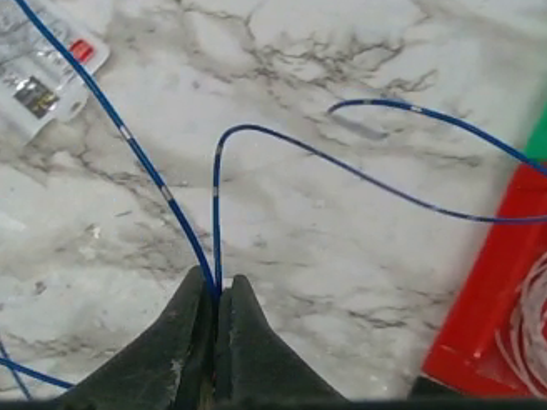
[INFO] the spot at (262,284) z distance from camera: 36.7 cm.
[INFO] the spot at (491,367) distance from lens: 33.8 cm.
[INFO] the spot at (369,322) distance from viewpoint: 35.8 cm.
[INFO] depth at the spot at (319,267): 36.8 cm.
